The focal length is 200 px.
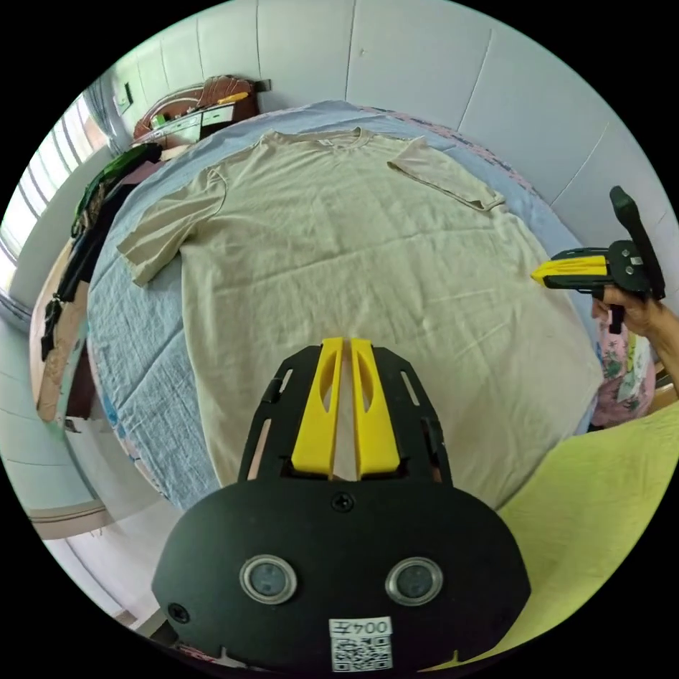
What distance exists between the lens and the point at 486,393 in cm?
20.2

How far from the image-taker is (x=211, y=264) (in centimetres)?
22.8

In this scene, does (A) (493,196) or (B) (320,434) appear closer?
(B) (320,434)

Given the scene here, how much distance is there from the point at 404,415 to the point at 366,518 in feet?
0.14

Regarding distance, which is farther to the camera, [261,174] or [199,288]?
[261,174]

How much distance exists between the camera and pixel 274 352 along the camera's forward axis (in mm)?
205

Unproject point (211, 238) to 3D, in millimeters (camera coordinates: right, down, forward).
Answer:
(-183, -145, 234)

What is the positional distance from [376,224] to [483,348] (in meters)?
0.23

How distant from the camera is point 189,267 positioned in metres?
0.23

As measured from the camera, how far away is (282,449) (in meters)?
0.06

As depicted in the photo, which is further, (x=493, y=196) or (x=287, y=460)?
(x=493, y=196)

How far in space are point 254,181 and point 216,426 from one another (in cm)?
40.2

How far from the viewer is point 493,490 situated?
164 millimetres

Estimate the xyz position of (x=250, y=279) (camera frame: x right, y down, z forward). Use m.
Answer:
(-0.110, -0.075, 0.230)

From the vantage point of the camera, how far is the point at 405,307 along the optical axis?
0.755 feet

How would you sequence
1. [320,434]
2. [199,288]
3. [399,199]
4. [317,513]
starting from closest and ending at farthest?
1. [317,513]
2. [320,434]
3. [199,288]
4. [399,199]

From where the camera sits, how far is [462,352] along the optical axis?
21.7 cm

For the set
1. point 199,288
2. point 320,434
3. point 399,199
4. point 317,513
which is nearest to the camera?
point 317,513

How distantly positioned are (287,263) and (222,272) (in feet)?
0.28

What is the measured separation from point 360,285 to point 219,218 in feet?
0.77

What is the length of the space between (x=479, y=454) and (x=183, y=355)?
36.9 cm

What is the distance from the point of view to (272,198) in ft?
0.91

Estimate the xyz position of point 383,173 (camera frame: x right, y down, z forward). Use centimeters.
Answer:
(8.8, -33.5, 32.4)
